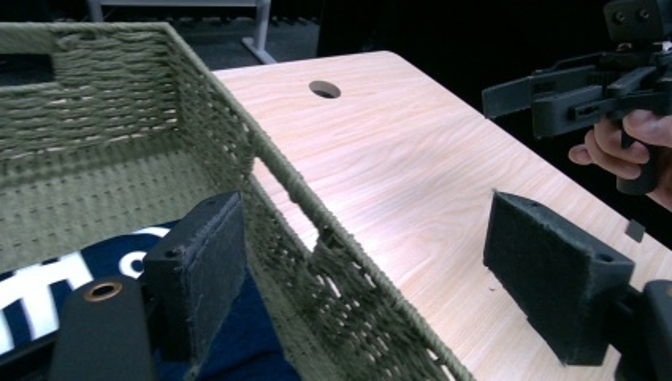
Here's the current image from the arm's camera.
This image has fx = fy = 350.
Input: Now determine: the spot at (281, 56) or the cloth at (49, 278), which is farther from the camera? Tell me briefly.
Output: Farther: the spot at (281, 56)
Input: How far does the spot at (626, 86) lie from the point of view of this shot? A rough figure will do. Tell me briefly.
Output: 21 cm.
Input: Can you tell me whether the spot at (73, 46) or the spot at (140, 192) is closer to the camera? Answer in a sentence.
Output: It's the spot at (73, 46).
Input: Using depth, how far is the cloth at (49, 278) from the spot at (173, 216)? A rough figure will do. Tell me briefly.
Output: Around 12 cm, point to point.
